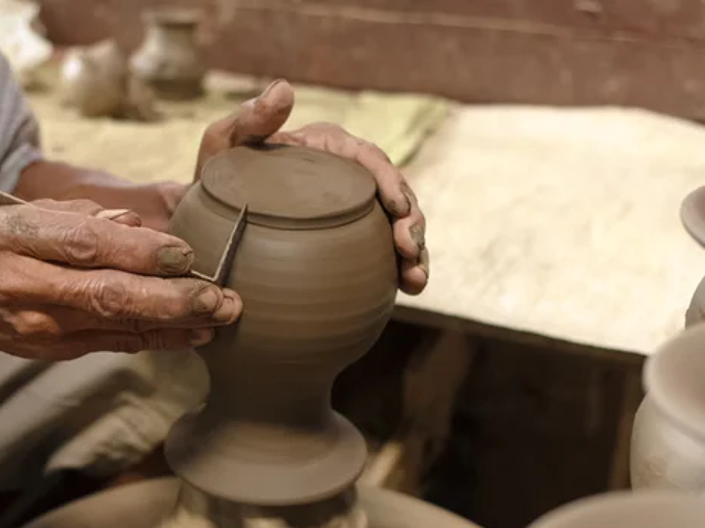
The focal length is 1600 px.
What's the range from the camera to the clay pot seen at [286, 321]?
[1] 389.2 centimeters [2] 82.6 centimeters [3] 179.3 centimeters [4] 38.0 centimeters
2
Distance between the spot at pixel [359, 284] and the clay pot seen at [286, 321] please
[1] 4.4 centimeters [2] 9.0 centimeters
1
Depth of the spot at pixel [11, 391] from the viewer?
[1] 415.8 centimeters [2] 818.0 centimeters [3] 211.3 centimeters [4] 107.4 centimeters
4
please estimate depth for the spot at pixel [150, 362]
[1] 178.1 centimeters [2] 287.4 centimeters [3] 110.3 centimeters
3
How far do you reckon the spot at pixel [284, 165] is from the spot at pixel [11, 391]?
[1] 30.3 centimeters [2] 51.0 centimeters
1
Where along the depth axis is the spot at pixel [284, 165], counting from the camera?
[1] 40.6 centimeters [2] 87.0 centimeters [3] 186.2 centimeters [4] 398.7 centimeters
2
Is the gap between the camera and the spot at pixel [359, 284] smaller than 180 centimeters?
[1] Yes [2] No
1
